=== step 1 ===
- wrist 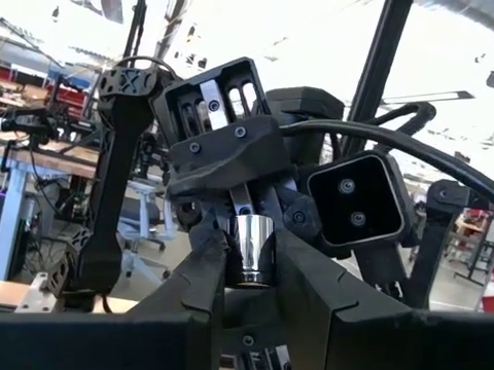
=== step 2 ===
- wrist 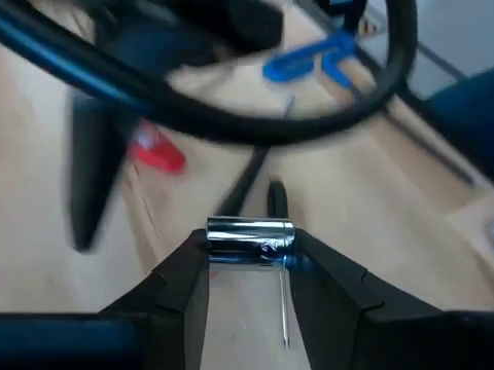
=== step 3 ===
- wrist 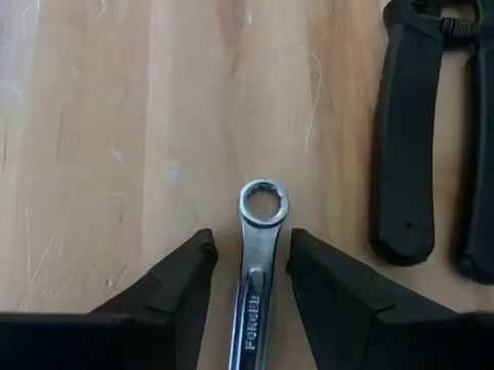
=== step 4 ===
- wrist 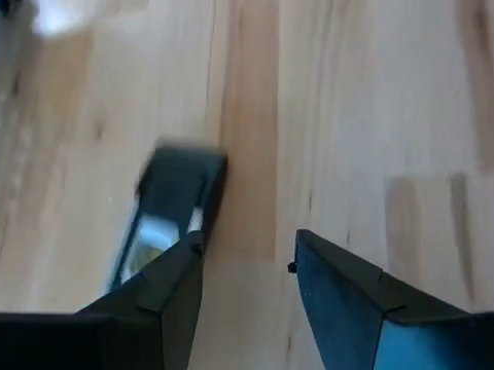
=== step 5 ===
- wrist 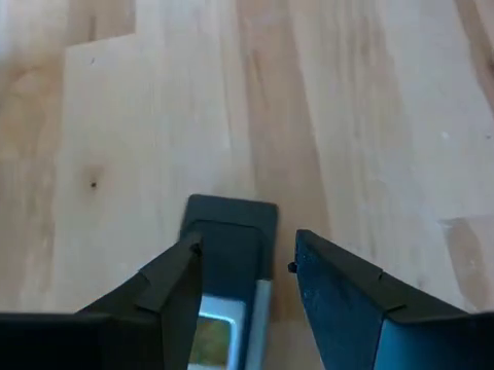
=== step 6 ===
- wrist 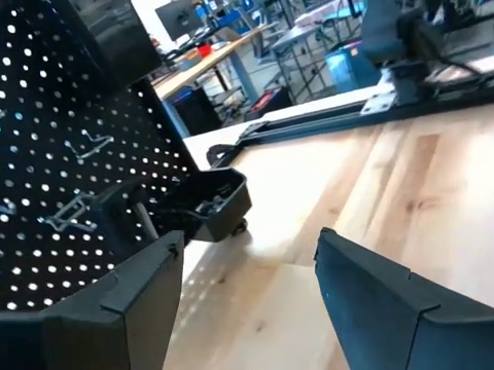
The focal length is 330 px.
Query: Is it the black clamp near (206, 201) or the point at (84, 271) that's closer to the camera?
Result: point at (84, 271)
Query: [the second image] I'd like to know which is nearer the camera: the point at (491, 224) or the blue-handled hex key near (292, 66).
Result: point at (491, 224)
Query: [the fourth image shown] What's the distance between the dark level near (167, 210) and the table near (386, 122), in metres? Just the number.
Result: 0.10
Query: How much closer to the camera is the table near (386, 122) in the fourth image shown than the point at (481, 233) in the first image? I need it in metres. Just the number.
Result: 4.44
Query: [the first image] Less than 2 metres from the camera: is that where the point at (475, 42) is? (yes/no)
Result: no
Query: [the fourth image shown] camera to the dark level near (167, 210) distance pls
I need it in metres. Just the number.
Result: 0.15
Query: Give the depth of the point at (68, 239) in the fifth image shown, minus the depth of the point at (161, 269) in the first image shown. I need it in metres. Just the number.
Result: -2.58
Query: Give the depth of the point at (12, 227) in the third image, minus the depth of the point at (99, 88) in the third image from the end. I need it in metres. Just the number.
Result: -0.11
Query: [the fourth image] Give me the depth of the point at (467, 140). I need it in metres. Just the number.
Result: 0.13
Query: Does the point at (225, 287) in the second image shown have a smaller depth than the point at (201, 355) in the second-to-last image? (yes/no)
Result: no
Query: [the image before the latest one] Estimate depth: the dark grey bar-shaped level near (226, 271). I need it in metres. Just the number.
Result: 0.13
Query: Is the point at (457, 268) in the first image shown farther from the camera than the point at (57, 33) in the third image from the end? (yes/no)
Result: yes
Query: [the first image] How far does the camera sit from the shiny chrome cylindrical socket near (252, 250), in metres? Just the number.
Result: 0.10
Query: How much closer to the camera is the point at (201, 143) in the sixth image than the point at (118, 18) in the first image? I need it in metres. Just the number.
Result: 3.35
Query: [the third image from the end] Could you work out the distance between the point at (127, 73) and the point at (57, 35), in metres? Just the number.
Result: 0.09
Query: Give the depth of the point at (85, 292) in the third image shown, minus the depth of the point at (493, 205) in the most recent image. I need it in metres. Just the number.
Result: -0.25
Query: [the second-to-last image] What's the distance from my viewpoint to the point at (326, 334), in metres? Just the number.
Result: 0.08
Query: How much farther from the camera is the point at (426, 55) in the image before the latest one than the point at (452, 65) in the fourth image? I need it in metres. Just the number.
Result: 0.02
